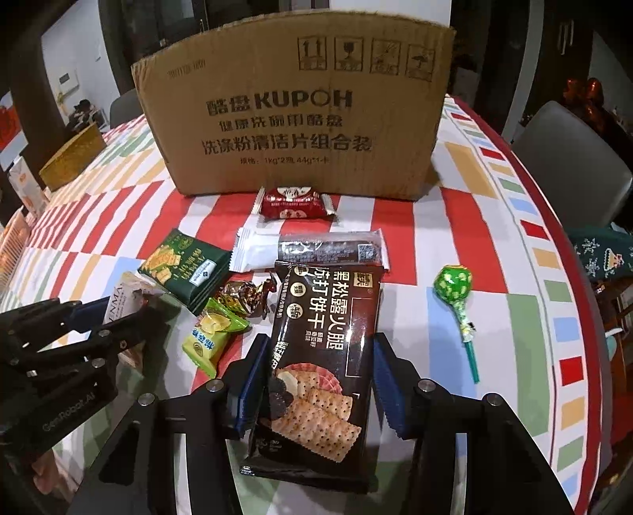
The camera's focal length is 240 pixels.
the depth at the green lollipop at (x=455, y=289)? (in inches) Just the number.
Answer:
5.1
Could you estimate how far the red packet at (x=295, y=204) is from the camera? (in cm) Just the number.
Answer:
17.6
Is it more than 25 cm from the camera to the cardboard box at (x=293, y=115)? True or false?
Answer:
false
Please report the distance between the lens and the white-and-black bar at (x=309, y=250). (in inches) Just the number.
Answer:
6.0
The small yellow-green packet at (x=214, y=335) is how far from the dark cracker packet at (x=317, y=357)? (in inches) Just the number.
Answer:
2.4
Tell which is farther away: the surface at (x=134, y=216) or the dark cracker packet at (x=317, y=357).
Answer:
surface at (x=134, y=216)
